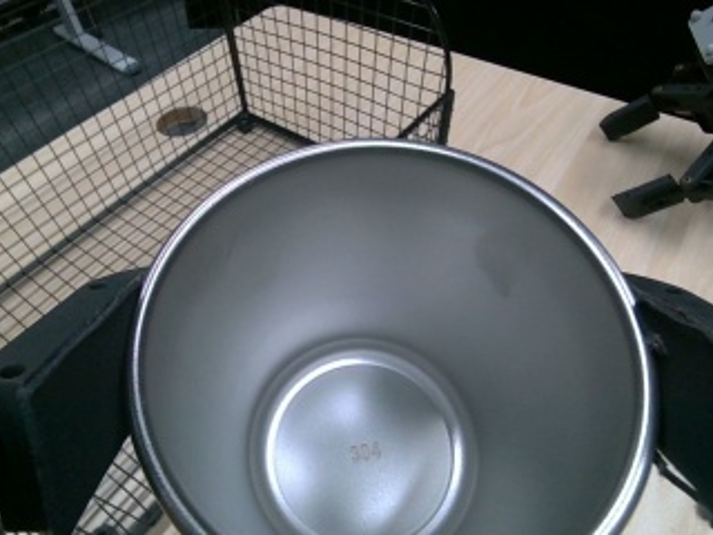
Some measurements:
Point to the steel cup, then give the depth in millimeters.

(386, 357), 124 mm

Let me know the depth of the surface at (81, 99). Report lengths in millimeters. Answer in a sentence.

The distance between the lens and the surface at (81, 99) is 1583 mm.

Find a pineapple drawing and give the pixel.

I'd need a view that shows the pineapple drawing, and this one doesn't.

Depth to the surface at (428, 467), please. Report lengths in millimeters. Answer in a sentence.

From the viewpoint of this photo, the surface at (428, 467) is 110 mm away.

